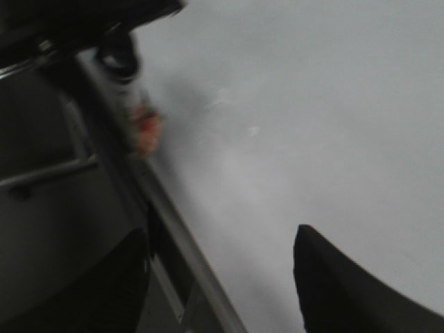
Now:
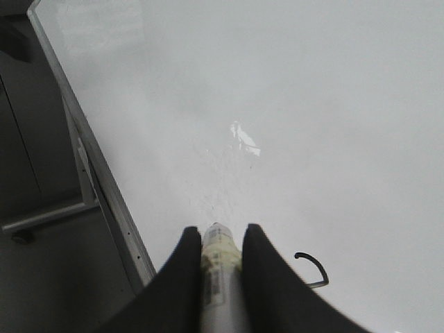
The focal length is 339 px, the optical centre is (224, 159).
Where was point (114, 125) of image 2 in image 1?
hidden
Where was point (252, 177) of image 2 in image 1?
[257, 90]
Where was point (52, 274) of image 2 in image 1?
[49, 228]
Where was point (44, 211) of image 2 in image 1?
[39, 168]
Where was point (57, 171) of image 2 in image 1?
[51, 128]
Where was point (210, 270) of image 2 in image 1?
moved
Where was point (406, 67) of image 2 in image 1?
out of view
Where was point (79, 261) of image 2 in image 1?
[76, 216]
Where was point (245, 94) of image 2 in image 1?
[250, 12]
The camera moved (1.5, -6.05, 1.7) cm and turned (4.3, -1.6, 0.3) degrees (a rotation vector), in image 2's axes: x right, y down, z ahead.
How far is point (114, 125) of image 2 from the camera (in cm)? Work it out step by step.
Match in image 1: hidden, so can't triangulate
Estimated depth ≈ 45.3 cm
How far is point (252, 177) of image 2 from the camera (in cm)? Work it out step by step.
Match in image 1: (257, 90)
Lens distortion: small
With the camera's turn undone = (257, 90) rotated by (-4.3, 1.6, -0.3) degrees = (266, 116)
Shift in y = 116 - 177 = -61 px
Pixels from centre = 116 - 159 = -43 px
Depth = (focal length · move down - pixels from centre · move ahead) / shift = (339 · (-6.05) - (-43) · 1.7) / (-61) = (-2050.95 - (-73.1)) / (-61) = -1977.85 / (-61) = 32.4 cm
